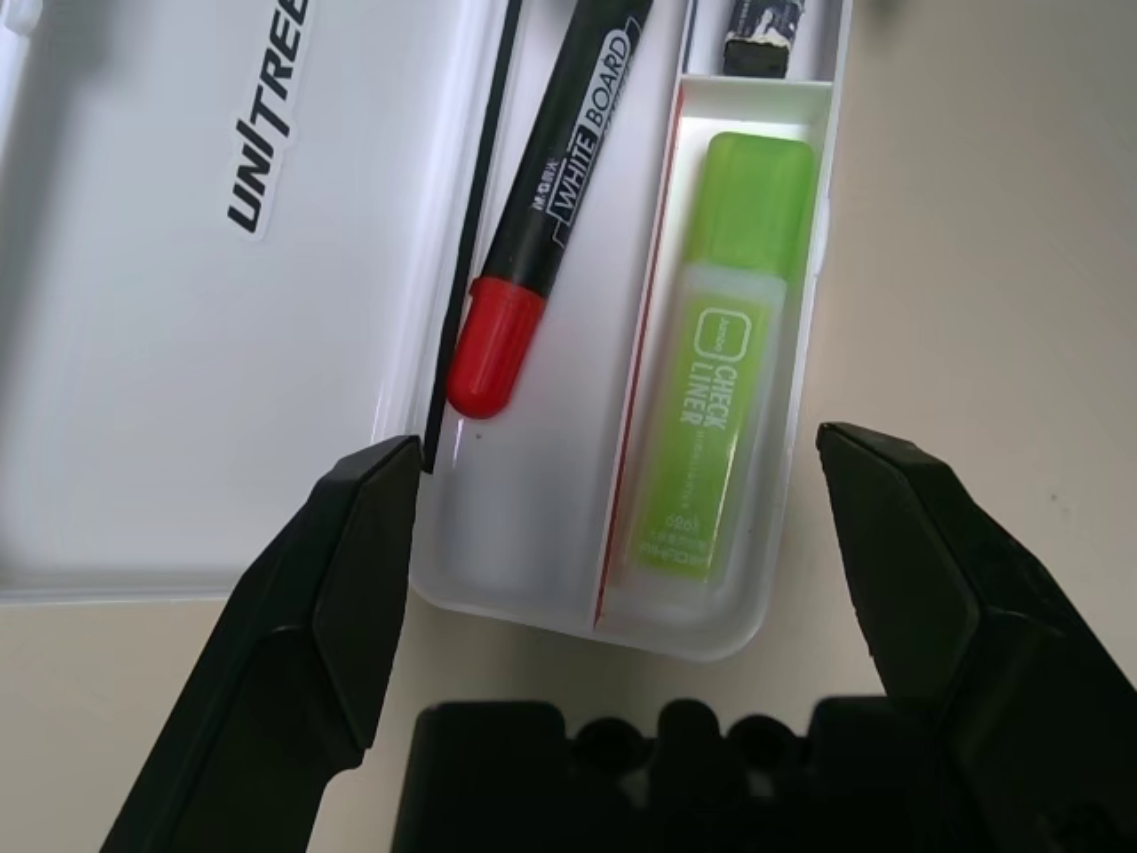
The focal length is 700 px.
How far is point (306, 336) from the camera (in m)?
0.15
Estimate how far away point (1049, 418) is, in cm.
16.6
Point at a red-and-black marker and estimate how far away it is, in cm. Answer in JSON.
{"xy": [510, 288], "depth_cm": 16.6}
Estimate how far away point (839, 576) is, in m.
0.17
